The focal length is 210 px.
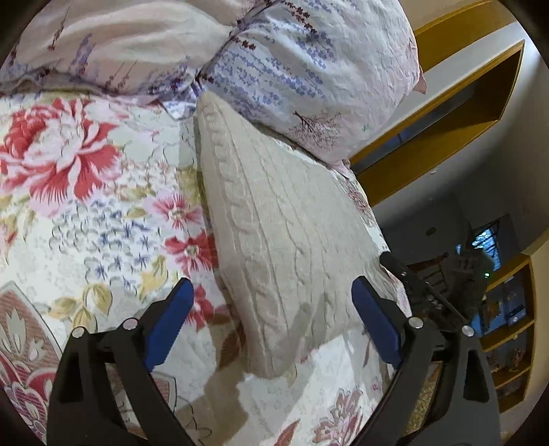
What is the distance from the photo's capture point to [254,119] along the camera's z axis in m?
0.286

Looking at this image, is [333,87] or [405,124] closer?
[333,87]

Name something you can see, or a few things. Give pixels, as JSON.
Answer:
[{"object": "cream cable-knit garment", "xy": [281, 220]}, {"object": "floral quilt", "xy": [86, 206]}]

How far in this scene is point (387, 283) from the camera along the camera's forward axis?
224mm

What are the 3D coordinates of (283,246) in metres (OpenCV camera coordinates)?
(0.006, 0.013, 0.128)

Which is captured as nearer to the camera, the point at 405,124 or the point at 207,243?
the point at 207,243

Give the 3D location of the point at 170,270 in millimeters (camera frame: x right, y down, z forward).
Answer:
(-63, 28, 117)

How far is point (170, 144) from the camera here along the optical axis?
16.0cm

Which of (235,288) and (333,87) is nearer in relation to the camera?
(235,288)

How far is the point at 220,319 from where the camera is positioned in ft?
0.410

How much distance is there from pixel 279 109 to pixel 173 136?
17.5cm

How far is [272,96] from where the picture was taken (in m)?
0.255

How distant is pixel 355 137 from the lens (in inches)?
15.17

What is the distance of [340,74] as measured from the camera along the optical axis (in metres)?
0.249

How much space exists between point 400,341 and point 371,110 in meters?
0.407

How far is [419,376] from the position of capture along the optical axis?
0.040 m

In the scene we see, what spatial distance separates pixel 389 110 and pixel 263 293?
46.0 centimetres

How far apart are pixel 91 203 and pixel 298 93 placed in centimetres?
28.5
